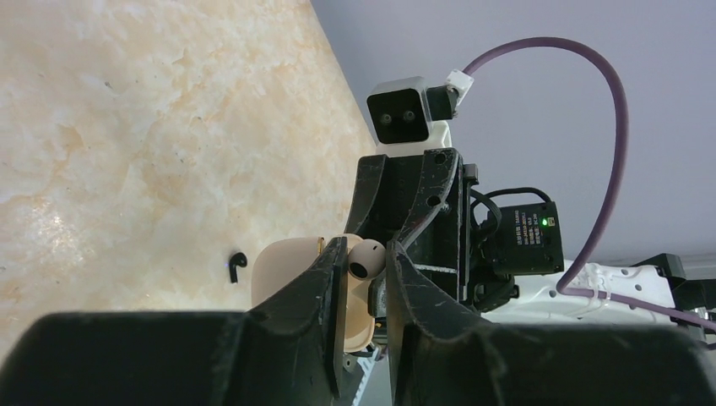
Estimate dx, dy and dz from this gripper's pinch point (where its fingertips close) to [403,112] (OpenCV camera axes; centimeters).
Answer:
(2.8, -8.4, 11.2)

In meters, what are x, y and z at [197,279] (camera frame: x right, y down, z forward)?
(-0.155, 0.071, 0.340)

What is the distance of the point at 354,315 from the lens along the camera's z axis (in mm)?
160

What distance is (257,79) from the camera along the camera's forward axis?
451 mm

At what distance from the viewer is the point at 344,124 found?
60.4 cm

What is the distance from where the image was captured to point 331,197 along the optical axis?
1.768 ft

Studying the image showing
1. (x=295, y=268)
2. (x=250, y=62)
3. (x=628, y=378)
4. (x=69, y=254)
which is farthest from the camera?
(x=250, y=62)

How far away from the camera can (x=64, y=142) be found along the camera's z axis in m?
0.270

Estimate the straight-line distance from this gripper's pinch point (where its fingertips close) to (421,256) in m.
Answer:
0.073

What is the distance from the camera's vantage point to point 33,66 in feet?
0.859

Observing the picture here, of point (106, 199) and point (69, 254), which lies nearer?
point (69, 254)

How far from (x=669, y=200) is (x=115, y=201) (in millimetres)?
787

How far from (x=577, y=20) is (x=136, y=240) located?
61.7 centimetres

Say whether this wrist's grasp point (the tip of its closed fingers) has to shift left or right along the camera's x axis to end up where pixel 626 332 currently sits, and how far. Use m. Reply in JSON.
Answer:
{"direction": "right", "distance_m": 0.025}

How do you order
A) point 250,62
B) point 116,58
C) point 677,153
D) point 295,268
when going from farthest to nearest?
point 677,153
point 250,62
point 116,58
point 295,268

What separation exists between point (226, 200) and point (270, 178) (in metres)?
0.072

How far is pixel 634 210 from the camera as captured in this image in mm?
643

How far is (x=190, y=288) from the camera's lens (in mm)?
333

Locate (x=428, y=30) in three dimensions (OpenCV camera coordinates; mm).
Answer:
(106, -283, 598)

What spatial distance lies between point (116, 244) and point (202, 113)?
0.156 m

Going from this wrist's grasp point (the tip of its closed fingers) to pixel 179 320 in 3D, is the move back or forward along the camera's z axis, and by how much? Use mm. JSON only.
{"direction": "back", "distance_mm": 113}

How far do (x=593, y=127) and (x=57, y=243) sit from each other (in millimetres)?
695

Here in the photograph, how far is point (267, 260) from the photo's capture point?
15.2 cm

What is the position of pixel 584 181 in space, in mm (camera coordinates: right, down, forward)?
(393, -38, 645)

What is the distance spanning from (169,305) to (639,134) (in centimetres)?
68.7

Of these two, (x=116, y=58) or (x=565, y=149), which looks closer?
(x=116, y=58)
